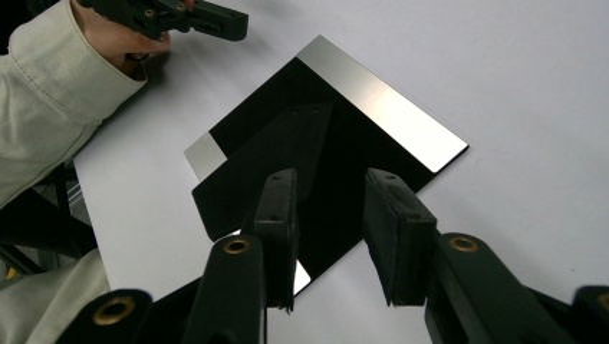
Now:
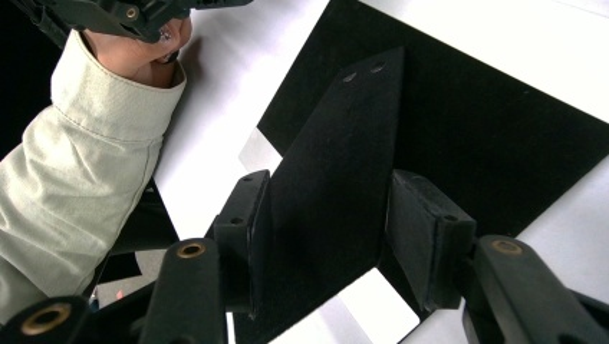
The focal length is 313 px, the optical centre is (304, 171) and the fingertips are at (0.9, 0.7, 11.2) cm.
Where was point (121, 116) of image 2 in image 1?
[81, 87]
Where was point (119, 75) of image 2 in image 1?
[100, 53]
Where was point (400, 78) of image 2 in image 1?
[328, 120]
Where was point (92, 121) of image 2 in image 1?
[50, 81]
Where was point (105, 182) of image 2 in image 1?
[23, 145]
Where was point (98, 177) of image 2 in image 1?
[19, 137]
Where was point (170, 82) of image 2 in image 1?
[131, 76]
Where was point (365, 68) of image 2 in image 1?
[306, 109]
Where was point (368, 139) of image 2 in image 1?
[302, 153]
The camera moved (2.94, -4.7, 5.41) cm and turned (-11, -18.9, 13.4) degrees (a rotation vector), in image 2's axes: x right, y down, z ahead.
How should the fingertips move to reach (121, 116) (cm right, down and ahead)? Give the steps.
Same point in image 1: (81, 87)
Lens distortion: small
With the camera's turn undone = (81, 87) rotated by (11, 18.9, -13.4) degrees = (186, 77)
Shift in x = 186 - 121 = 65 px
Pixels from centre = 186 - 304 = -118 px
Depth = (focal length * move right - pixels from centre * move ahead) / shift = (313 * 2.94 - (-118) * 5.41) / 65 = (920.22 - (-638.38)) / 65 = 1558.6 / 65 = 24.0 cm
Right of the camera = (x - centre x) * depth / focal length = (121 - 304) * 24.0 / 313 = -14.0 cm
Down from the camera = (y - centre y) * depth / focal length = (116 - 171) * 24.0 / 313 = -4.2 cm
From the fingertips = (right, down, depth) - fingertips = (-14.0, -4.2, 24.0) - (0.9, 0.7, 11.2) = (-14.9, -4.9, 12.8) cm
Would closing now pinch that exact spot? no
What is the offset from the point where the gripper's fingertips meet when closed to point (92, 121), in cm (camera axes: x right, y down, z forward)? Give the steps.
Same point in image 1: (50, 81)
Lens distortion: small
With the camera's turn undone = (50, 81) rotated by (11, 18.9, -13.4) degrees = (163, 79)
Shift in x = 163 - 92 = 71 px
Pixels from centre = 163 - 304 = -141 px
Depth = (focal length * move right - pixels from centre * move ahead) / shift = (313 * 2.94 - (-141) * 5.41) / 71 = (920.22 - (-762.81)) / 71 = 1683.03 / 71 = 23.7 cm
Right of the camera ~ -16.2 cm
Down from the camera ~ -3.9 cm
From the fingertips = (right, down, depth) - fingertips = (-16.2, -3.9, 23.7) - (0.9, 0.7, 11.2) = (-17.1, -4.6, 12.5) cm
Would closing now pinch that exact spot? no
